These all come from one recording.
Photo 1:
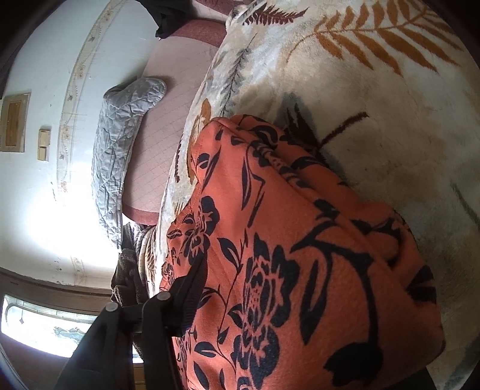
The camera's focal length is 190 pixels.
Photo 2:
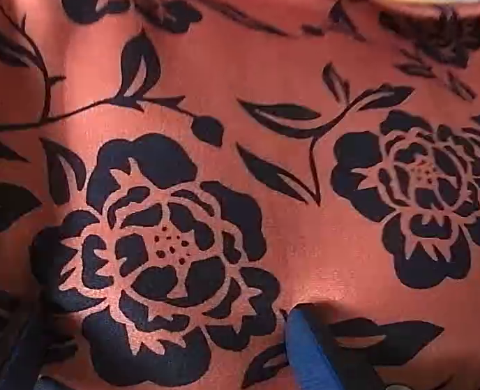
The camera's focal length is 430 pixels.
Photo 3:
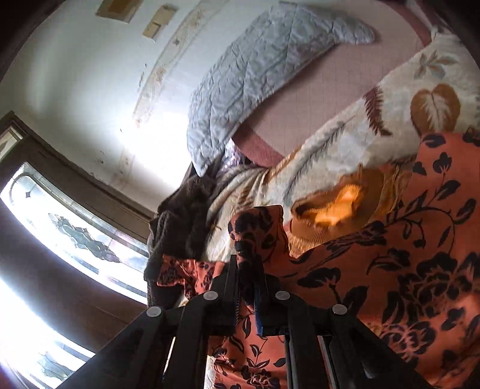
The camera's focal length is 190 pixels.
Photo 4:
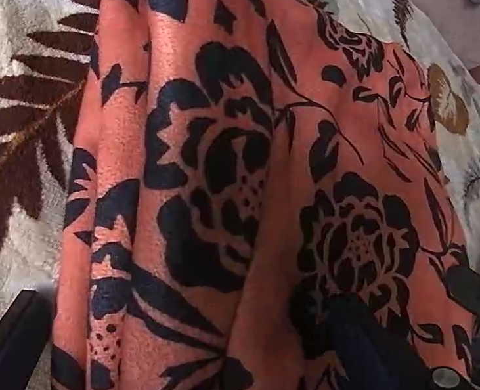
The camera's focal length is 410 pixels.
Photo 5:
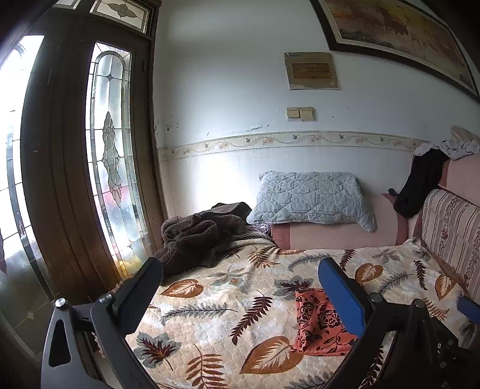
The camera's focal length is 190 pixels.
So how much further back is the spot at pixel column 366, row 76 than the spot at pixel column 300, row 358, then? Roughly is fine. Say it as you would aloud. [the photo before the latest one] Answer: nine centimetres
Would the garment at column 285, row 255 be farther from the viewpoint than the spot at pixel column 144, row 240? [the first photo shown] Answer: no
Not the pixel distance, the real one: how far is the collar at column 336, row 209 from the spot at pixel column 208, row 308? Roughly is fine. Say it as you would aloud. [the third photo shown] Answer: twenty-three centimetres
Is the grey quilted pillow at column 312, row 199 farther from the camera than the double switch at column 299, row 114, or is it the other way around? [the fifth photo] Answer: the double switch
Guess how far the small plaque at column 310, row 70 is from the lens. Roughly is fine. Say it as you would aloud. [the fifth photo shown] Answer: eighty-eight centimetres
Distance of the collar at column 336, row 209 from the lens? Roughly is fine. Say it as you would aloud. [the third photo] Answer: twenty-four centimetres
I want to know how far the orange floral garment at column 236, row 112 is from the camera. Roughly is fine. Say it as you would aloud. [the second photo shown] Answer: fifteen centimetres
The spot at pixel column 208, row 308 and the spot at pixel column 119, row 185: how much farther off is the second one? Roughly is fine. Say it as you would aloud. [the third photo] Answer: one hundred centimetres
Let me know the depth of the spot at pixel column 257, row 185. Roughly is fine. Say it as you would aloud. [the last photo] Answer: one hundred twenty-one centimetres
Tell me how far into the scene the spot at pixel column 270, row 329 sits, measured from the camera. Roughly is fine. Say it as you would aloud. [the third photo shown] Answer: six centimetres
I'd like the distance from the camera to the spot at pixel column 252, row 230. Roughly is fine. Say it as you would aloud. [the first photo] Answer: ten centimetres
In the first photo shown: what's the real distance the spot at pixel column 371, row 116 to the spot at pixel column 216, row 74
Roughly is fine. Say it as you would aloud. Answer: thirty-six centimetres
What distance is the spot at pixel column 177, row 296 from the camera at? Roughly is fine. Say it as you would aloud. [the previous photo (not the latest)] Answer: nine centimetres
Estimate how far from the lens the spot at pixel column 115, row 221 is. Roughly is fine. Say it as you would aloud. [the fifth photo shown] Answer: ninety-four centimetres
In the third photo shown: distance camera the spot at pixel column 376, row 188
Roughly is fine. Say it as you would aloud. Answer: nineteen centimetres
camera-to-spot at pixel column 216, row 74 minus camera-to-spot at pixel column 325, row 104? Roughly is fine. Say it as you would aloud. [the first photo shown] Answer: twenty-one centimetres
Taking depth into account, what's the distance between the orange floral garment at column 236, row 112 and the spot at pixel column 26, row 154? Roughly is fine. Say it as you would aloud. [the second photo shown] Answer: seven centimetres
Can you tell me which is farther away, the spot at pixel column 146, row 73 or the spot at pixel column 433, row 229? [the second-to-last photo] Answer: the spot at pixel column 433, row 229
